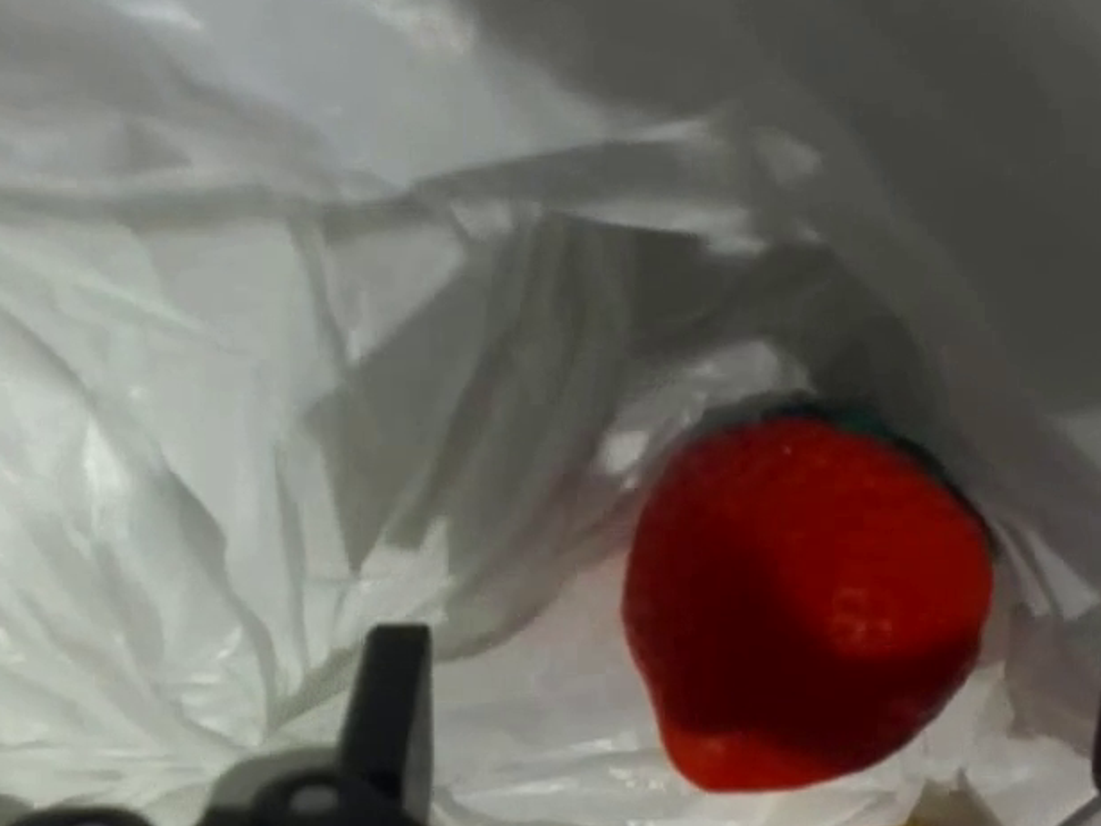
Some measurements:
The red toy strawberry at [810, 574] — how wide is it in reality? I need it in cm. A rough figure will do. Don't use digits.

Five centimetres

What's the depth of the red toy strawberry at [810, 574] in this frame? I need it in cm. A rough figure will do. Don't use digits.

Fifteen centimetres

